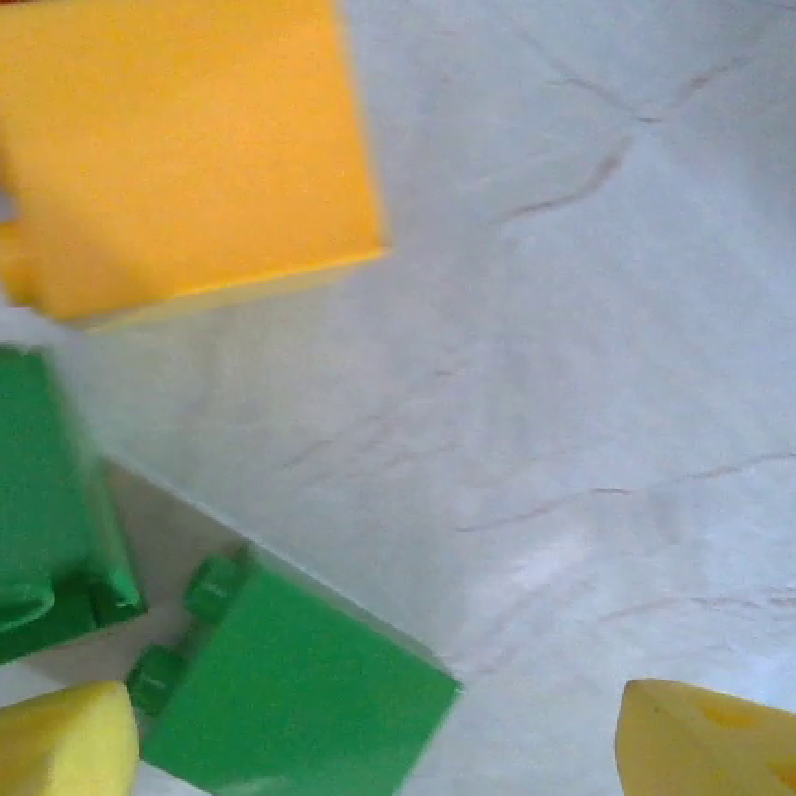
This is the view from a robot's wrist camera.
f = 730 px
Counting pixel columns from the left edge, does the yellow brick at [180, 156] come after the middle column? No.
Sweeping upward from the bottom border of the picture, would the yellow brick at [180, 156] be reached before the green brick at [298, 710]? No.
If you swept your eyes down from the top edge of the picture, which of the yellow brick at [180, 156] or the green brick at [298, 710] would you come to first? The yellow brick.
